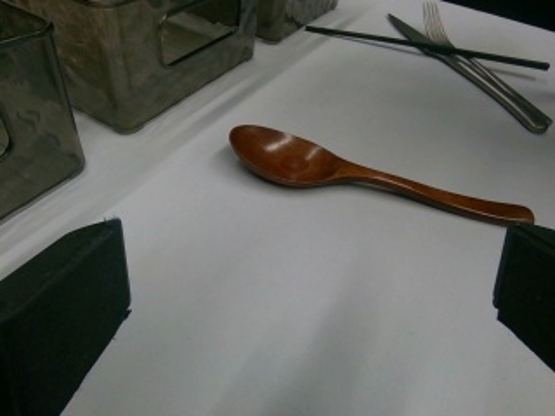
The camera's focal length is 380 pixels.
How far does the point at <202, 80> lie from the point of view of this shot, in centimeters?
Roughly 27.2cm.

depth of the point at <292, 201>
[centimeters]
Roughly 21.4cm.

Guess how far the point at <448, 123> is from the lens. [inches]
Roughly 11.5in.

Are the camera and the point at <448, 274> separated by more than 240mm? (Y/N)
N.

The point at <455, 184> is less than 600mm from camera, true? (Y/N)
Y.

